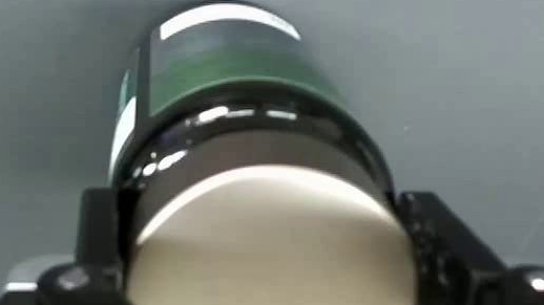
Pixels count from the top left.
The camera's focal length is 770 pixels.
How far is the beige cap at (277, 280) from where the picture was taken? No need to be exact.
Approximately 15cm.
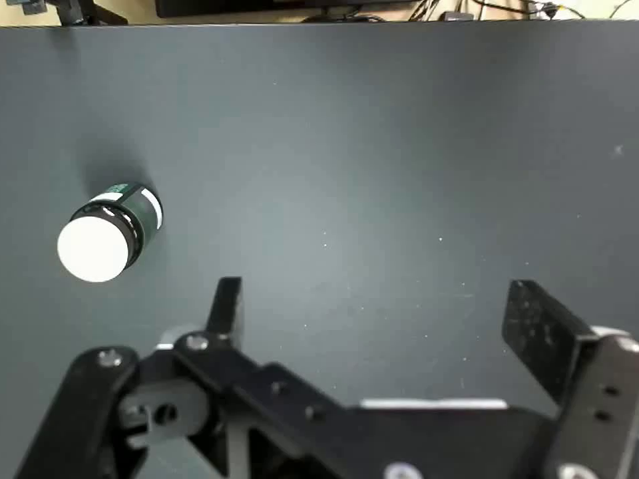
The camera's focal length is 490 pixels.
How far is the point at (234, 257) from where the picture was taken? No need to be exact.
Approximately 51cm.
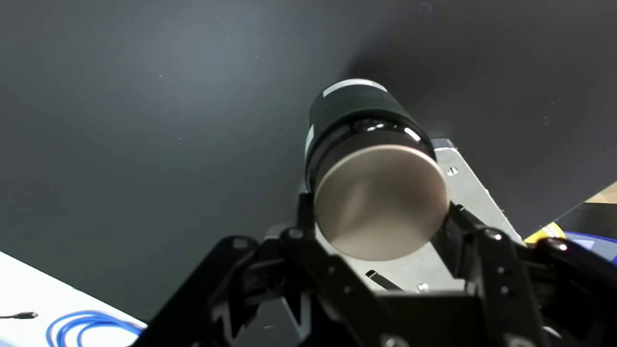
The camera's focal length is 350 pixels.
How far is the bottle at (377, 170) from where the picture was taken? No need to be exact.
Approximately 14cm.
